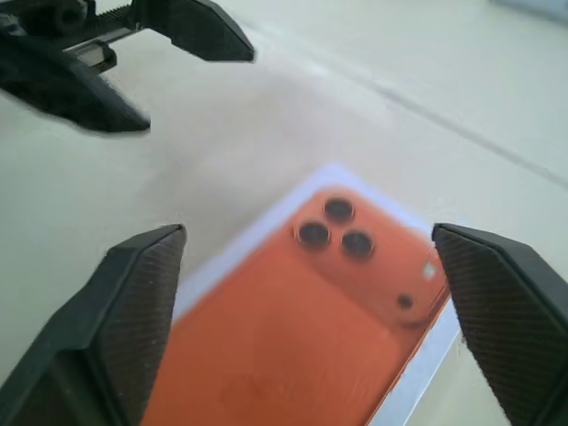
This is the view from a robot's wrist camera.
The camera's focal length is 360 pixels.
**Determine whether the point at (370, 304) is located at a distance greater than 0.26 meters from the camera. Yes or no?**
no

